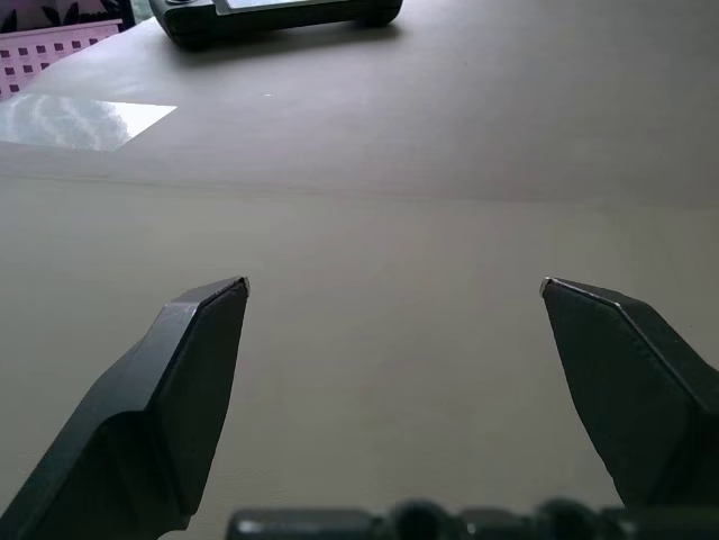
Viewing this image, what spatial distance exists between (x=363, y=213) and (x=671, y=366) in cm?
16.1

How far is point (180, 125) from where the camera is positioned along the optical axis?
0.29 metres

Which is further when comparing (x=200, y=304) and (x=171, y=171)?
(x=171, y=171)

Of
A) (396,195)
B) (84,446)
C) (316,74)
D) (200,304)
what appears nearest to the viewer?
(84,446)

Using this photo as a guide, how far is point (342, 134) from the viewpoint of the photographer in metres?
0.27

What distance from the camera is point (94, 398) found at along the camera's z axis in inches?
2.40

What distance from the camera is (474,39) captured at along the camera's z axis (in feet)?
1.20

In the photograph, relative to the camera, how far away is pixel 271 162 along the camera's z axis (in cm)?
25.3

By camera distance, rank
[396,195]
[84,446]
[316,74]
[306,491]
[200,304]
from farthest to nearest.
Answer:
[316,74]
[396,195]
[306,491]
[200,304]
[84,446]

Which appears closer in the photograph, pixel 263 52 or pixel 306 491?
pixel 306 491

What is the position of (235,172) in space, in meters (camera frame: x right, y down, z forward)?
(-0.070, -0.056, 0.249)

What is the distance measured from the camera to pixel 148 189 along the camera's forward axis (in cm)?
23.9

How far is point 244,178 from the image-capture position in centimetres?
24.4

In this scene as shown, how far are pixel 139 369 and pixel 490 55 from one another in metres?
0.36

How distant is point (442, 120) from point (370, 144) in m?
0.05

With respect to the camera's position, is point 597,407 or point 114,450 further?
point 597,407

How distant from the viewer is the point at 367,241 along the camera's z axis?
0.653 ft

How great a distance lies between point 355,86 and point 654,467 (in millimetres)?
299

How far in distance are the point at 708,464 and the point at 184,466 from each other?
76 millimetres

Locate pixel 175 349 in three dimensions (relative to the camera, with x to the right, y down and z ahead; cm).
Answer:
(-2.8, 1.2, 6.7)

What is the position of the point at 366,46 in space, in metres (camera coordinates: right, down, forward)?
(0.006, -0.184, 0.359)

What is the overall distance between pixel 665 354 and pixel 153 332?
8.1cm

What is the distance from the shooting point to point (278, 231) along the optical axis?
0.21 meters
